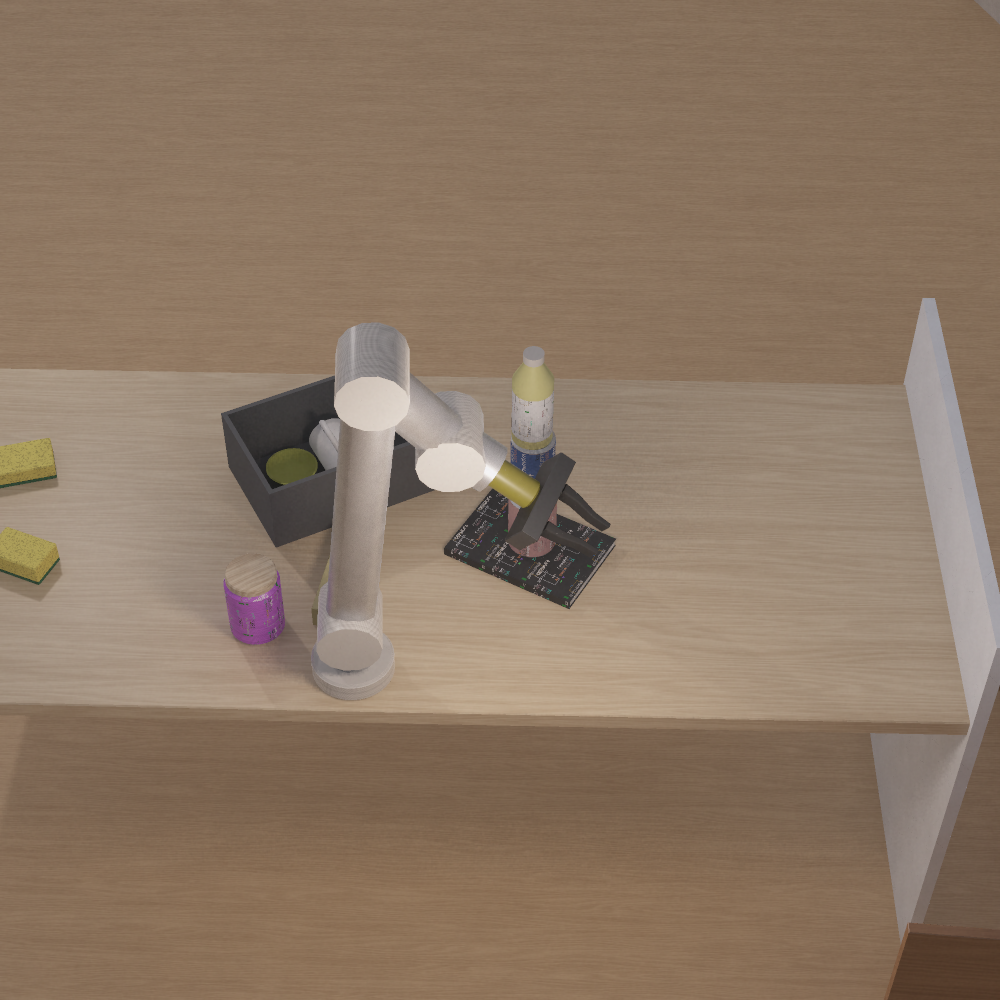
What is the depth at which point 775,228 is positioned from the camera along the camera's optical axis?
14.526 ft

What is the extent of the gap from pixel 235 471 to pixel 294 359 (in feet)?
3.85

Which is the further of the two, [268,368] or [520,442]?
[268,368]

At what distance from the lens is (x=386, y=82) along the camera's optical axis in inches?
191.02

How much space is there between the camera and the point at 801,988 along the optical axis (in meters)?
3.03

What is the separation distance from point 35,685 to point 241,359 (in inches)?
60.39

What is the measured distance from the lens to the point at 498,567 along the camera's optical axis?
9.249 feet

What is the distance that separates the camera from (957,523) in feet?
8.98

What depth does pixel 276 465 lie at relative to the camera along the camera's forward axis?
2977 mm

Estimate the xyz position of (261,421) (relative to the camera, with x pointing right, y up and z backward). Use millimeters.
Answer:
(-382, 126, -2946)

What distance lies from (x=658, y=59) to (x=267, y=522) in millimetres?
2530

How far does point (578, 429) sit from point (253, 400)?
1.805ft

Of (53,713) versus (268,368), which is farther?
(268,368)

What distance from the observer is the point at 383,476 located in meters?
2.38

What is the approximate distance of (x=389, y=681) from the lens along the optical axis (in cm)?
267.7

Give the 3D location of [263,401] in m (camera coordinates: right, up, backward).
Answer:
(-0.376, 0.157, -2.923)

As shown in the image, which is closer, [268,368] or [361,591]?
[361,591]
